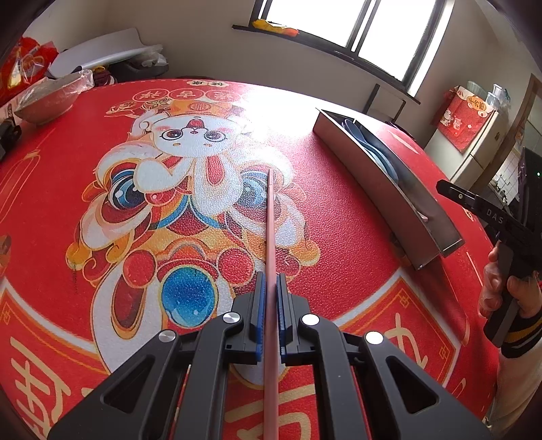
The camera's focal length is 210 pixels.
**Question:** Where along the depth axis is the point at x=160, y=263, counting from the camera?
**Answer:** 4.7 in

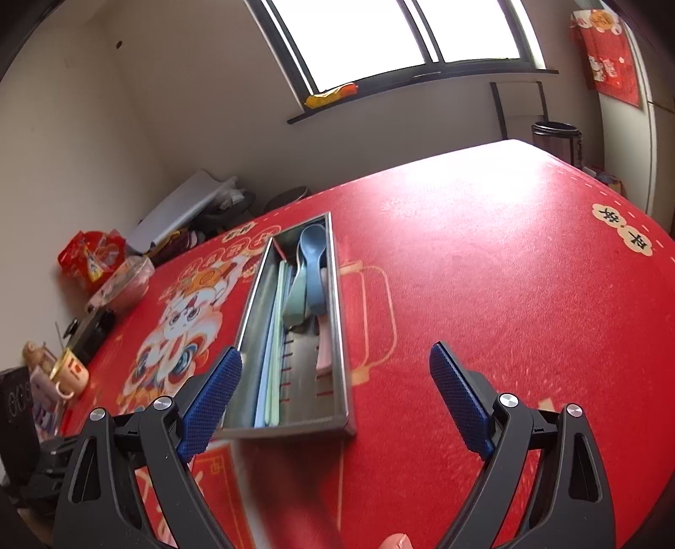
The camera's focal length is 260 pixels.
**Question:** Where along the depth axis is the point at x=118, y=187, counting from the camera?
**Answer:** 33.9 in

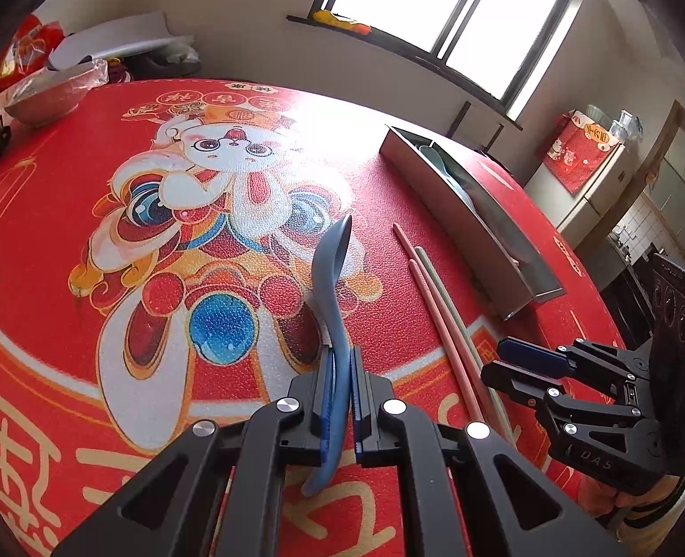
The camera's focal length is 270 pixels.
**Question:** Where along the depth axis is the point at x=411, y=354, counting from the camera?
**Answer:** 6.0 in

